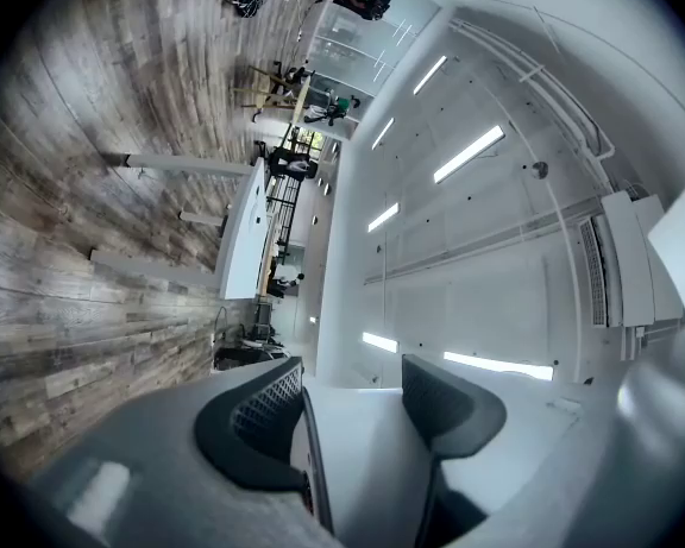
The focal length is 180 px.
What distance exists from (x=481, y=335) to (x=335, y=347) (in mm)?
3312

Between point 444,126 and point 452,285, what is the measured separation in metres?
3.504

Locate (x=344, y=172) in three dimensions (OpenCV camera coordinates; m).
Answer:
(0.037, -3.176, 5.194)

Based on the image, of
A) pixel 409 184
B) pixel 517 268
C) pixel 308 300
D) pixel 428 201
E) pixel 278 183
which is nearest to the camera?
pixel 517 268

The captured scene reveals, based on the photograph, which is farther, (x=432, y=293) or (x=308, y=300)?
(x=308, y=300)

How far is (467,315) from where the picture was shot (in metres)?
2.021

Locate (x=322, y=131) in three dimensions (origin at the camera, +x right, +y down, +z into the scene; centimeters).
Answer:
(-71.9, -491.0, 520.7)

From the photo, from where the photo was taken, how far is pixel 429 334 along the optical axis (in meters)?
2.550

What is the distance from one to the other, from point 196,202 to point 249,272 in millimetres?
1025

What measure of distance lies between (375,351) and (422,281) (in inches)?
74.10

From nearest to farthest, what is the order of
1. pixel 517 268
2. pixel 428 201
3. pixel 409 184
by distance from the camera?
1. pixel 517 268
2. pixel 428 201
3. pixel 409 184

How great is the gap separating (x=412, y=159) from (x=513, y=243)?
357.3cm

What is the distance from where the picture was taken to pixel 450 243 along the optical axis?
256.9 centimetres

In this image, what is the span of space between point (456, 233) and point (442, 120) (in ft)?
9.507

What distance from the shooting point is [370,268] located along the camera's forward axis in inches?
189.91

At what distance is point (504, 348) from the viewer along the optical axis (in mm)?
1472

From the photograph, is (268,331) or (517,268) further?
(268,331)

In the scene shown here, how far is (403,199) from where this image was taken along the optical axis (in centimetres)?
406.5

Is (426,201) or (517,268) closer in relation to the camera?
(517,268)

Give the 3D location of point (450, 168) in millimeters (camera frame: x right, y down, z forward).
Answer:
(1346, -1339, 1851)

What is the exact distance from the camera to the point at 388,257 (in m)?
4.211

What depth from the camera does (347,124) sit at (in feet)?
17.665

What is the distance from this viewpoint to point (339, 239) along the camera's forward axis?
4806 millimetres
